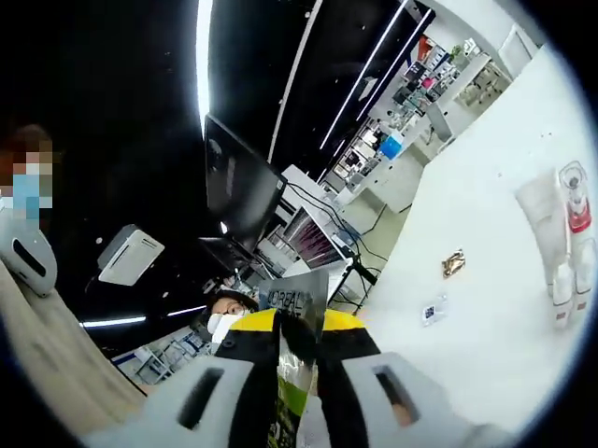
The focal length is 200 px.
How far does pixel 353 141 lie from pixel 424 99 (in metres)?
2.423

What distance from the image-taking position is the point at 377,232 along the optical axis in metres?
3.238

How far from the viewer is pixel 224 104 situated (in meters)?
2.024

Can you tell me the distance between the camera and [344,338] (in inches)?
3.04

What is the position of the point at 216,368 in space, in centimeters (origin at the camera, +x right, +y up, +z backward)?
(-3.0, -5.3, -5.3)

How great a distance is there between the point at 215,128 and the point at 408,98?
5.413m

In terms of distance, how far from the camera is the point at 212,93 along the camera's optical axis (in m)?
1.738

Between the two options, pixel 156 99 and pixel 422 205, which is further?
pixel 156 99

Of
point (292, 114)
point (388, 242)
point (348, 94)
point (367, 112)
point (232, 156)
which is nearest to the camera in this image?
point (232, 156)

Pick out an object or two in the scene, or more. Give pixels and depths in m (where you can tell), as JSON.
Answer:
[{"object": "white tube", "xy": [540, 217]}, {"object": "red-collared pump bottle", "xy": [574, 202]}, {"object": "large monitor", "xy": [238, 186], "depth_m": 0.638}]

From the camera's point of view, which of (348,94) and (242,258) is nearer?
(242,258)

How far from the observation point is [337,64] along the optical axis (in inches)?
113.31

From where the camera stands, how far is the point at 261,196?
1.918 feet

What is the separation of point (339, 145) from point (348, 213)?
2463 millimetres

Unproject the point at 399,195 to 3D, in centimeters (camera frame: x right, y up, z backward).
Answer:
(156.0, 43.3, -267.1)

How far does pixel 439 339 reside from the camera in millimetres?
232

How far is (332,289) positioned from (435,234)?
365 mm

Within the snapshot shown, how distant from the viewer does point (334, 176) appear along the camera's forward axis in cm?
526.8
